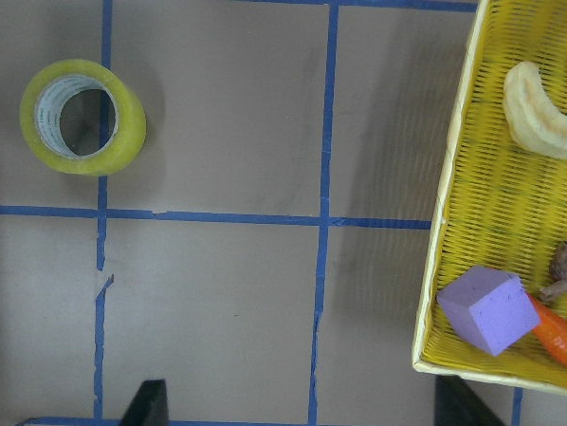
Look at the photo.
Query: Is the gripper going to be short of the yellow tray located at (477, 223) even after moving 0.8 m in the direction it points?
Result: nope
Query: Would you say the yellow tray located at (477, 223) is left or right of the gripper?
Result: From the hand's current position, the yellow tray located at (477, 223) is to the right.
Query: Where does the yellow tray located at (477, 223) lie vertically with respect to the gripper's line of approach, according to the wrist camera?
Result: In the gripper frame, the vertical correction needed to align with the yellow tray located at (477, 223) is 0.030 m up.
